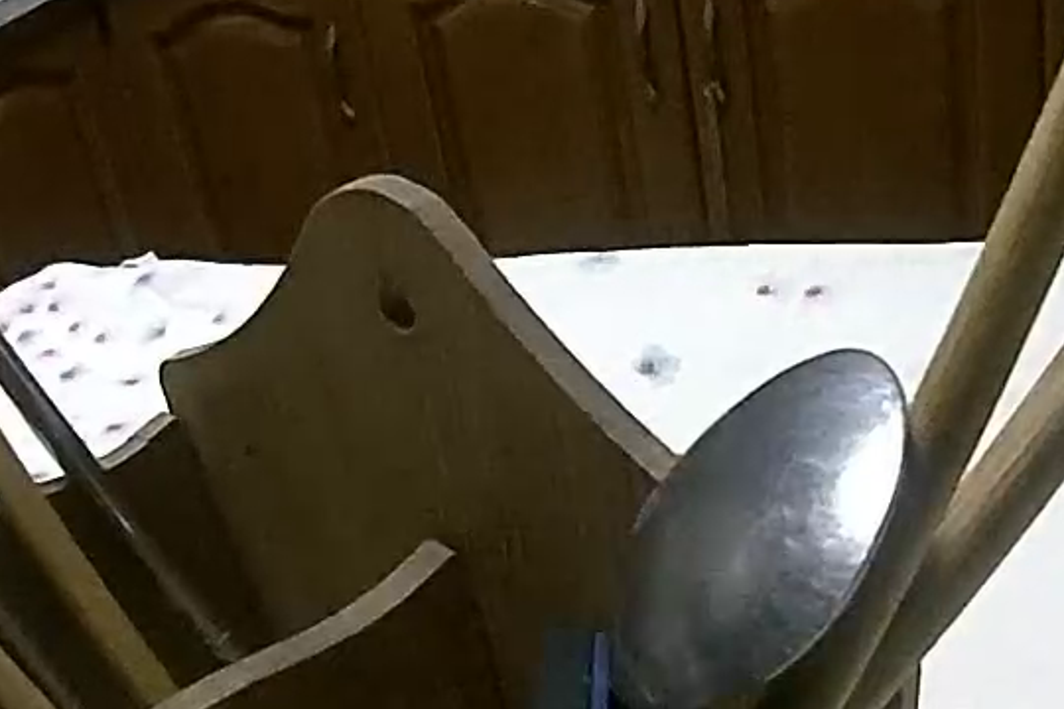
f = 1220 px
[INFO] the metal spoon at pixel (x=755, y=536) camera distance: 10.0 cm
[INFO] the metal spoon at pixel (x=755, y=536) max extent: 3.7 cm
